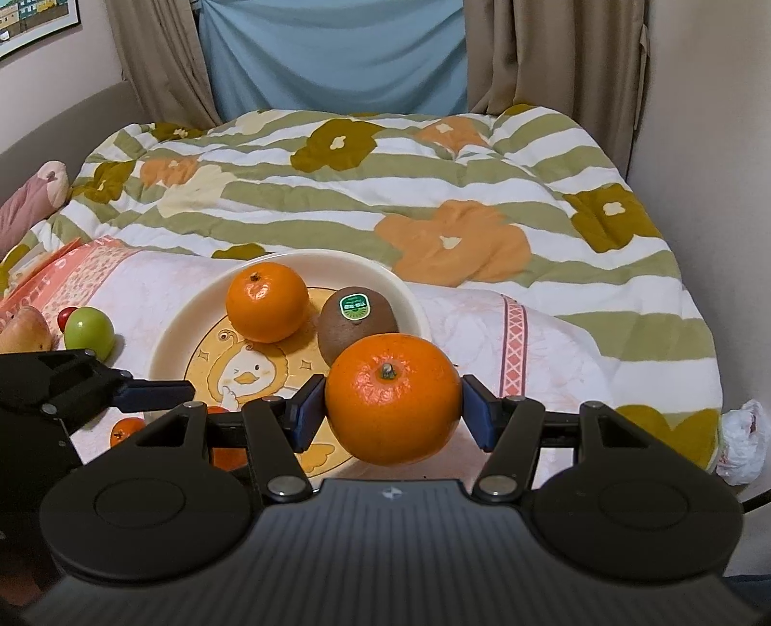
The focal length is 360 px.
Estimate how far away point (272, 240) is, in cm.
68.3
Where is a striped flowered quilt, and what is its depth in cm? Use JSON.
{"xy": [512, 203], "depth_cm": 65.9}
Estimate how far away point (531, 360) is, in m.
0.236
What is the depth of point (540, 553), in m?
0.039
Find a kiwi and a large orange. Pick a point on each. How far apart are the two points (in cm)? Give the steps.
Kiwi: pixel (354, 314), depth ≈ 22.3 cm
Large orange: pixel (392, 394), depth ≈ 11.7 cm
Gap in the image plane ≈ 3.1 cm
Depth gap = 22.3 − 11.7 = 10.6 cm
Straight-line distance = √(gap in the image plane² + depth gap²) = √(3.1² + 10.6²) = 11.0 cm
